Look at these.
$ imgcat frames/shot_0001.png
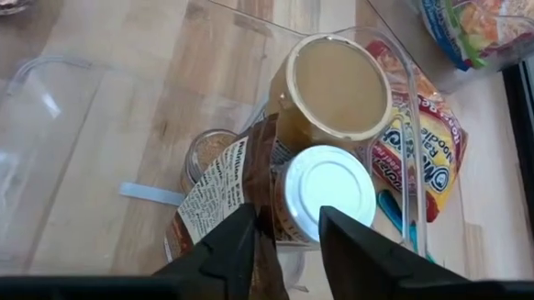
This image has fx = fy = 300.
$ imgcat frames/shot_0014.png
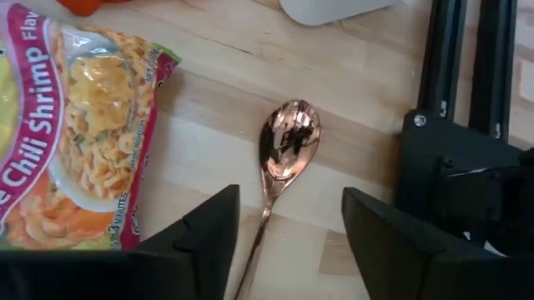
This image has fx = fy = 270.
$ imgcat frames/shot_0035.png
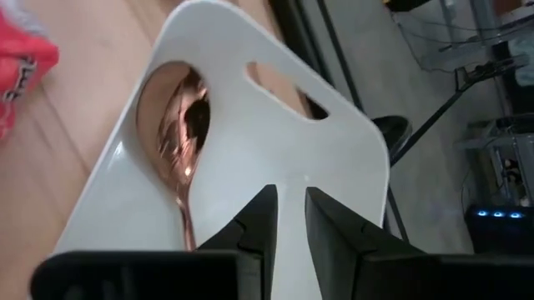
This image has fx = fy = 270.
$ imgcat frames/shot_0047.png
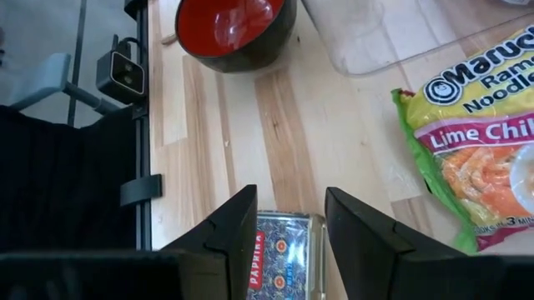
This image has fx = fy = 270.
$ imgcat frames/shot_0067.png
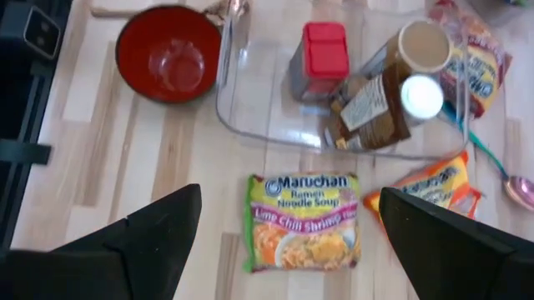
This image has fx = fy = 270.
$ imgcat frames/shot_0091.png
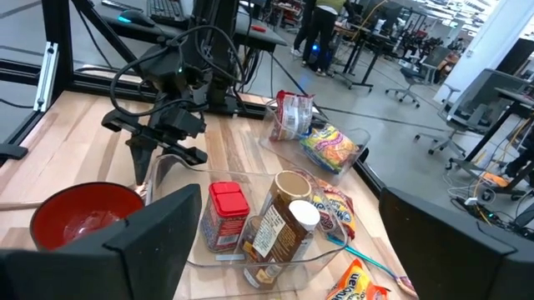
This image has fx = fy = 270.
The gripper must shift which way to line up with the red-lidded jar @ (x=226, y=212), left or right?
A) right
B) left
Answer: B
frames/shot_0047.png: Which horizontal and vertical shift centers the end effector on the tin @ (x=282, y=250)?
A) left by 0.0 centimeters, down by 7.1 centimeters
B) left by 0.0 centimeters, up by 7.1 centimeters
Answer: A
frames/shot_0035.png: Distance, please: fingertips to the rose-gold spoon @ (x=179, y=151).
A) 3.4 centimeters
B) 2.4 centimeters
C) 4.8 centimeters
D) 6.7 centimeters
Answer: D
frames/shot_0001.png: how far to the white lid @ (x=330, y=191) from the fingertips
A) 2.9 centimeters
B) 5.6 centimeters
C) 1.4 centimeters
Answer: A
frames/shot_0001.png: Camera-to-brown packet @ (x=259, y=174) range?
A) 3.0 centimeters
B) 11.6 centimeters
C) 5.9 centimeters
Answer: B
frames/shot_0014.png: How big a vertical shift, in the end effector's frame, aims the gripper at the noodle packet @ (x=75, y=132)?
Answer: up by 1.7 centimeters
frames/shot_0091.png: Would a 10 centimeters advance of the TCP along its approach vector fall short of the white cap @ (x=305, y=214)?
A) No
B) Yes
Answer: B
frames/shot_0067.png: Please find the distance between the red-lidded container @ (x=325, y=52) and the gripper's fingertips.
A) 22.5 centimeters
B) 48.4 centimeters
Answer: A
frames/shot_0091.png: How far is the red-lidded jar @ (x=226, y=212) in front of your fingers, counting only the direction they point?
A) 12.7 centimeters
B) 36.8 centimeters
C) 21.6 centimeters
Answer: C
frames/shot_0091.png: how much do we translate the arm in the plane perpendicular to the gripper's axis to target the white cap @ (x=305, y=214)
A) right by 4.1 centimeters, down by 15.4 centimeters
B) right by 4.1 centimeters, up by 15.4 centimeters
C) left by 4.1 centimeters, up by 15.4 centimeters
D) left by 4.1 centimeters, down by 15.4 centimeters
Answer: A
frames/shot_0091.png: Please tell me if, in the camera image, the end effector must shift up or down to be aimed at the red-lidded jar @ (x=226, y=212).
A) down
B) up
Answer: A
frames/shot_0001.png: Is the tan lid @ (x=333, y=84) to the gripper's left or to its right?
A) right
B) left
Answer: A
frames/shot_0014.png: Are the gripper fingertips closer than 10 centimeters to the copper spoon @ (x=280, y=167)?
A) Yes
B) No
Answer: A
